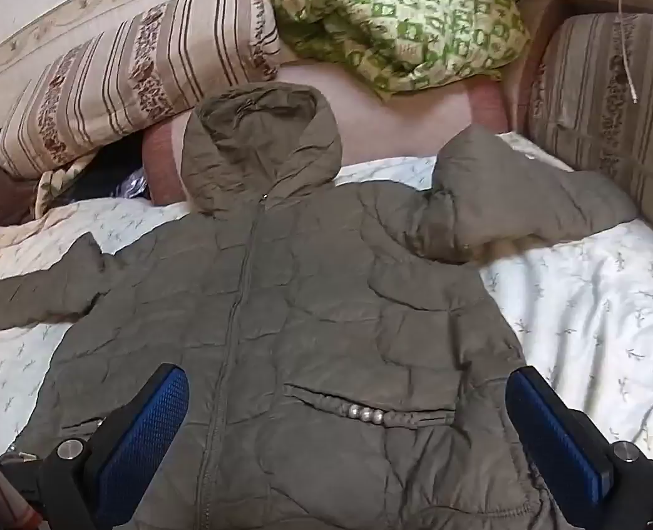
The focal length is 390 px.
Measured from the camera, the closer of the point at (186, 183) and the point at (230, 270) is the point at (230, 270).
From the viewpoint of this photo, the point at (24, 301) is 50.9 centimetres away.
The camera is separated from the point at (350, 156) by 73.9 centimetres.
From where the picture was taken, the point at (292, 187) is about 60.4 centimetres away.
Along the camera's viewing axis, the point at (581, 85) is 53.2 centimetres out.
